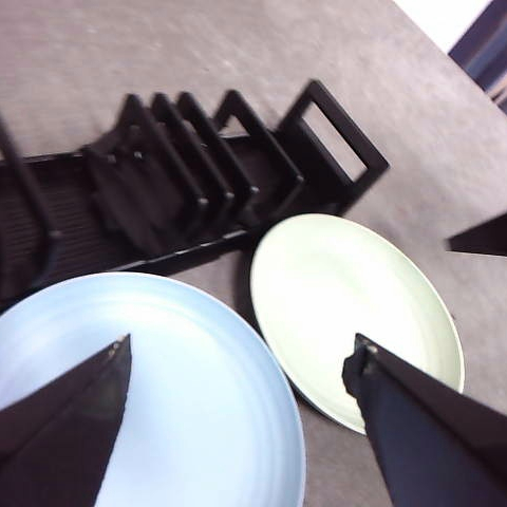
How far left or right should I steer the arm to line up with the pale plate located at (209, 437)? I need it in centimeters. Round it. Close to 2 centimeters to the left.
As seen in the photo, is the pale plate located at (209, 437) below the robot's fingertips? Yes.
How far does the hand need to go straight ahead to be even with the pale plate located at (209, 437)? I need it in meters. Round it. About 0.12 meters along the axis.
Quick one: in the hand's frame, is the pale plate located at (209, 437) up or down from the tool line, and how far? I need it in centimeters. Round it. Move the gripper 14 centimeters down.
